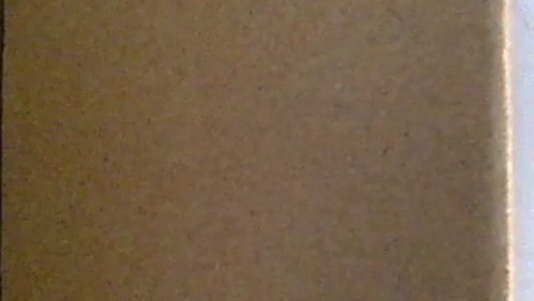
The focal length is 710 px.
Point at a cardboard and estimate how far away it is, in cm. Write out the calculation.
Position in the image: (255, 142)
Edge pixels: (4, 217), (506, 217)
Size in pixels = 506 - 4 = 502 px
Physical size ≈ 4.6 cm
Depth = focal length * physical size / size in pixels = 710 * 4.6 / 502 = 6.5 cm
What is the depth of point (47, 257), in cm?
6.5
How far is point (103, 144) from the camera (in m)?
0.064
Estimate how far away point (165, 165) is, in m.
0.063
